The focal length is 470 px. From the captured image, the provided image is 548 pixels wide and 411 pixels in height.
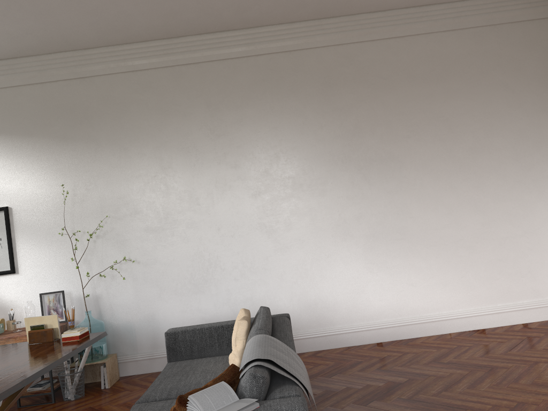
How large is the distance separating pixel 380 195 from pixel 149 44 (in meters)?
3.38

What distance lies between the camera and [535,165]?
5788 mm

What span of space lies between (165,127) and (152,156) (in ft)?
1.30

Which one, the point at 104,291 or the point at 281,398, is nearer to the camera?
the point at 281,398

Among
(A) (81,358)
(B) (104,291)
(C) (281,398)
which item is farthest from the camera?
(B) (104,291)

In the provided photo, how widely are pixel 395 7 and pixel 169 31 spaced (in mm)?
2749

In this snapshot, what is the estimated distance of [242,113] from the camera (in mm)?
5806

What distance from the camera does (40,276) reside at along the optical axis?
573cm

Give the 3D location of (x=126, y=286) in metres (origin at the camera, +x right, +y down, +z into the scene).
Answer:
(-1.78, 0.85, 5.73)

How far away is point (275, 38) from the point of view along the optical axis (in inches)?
229

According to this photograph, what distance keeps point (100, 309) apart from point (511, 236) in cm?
505

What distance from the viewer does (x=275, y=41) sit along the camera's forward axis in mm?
5804

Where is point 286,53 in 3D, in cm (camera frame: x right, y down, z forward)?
(15, -199, 583)

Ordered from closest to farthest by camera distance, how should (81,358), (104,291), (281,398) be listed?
(281,398), (81,358), (104,291)

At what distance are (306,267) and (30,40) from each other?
13.5 ft

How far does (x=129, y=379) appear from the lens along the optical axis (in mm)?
5507

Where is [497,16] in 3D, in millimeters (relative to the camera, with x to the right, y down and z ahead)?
(2741, -2448, 5820)

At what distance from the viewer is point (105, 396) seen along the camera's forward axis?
4.95m

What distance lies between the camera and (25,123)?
5.80m

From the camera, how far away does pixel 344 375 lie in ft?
15.2

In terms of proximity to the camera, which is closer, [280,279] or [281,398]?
[281,398]

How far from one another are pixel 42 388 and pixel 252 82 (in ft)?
13.7
